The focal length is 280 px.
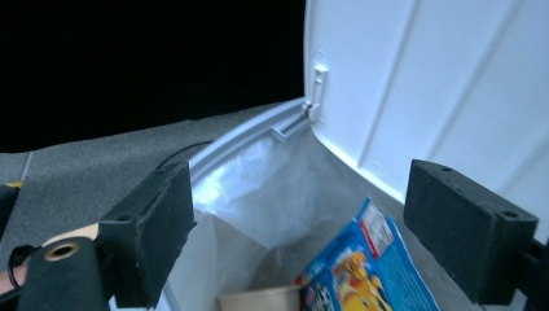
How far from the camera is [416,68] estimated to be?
0.419ft

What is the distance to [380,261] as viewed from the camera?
0.550ft

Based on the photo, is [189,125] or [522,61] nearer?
[522,61]

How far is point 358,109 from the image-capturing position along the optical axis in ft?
0.525

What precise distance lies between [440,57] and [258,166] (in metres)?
0.111

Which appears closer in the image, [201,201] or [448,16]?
[448,16]

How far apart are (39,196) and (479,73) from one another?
1.656 metres

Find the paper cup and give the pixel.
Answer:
(262, 298)

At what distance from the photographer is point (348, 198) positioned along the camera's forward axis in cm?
23.7

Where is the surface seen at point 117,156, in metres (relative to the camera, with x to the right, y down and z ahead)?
(-0.801, 0.005, 1.433)

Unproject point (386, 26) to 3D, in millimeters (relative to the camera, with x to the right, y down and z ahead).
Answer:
(52, -59, 129)

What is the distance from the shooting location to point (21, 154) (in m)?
1.459

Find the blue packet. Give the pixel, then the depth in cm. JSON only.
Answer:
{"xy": [361, 272], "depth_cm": 18.0}

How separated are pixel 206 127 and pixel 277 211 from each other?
139.1 cm

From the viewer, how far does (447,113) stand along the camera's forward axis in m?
0.126

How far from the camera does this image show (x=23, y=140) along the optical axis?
1.310 m

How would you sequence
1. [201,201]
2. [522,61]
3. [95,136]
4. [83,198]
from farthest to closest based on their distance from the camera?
1. [95,136]
2. [83,198]
3. [201,201]
4. [522,61]

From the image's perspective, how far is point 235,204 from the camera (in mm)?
165

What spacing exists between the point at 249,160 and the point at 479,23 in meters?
0.126
